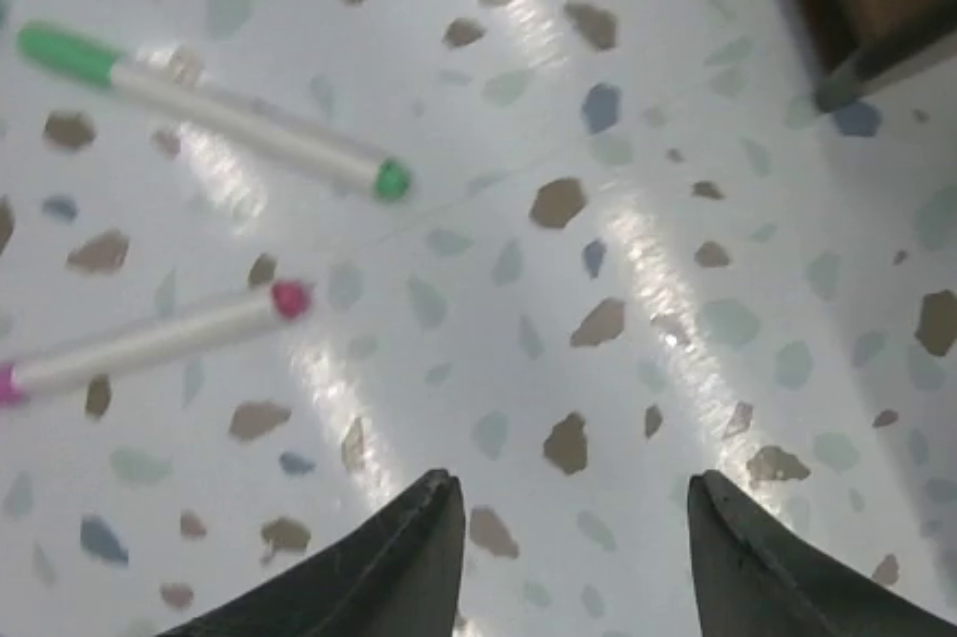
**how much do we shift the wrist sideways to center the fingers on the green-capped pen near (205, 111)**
left by 11.7 cm

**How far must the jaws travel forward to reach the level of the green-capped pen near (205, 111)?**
15.5 cm

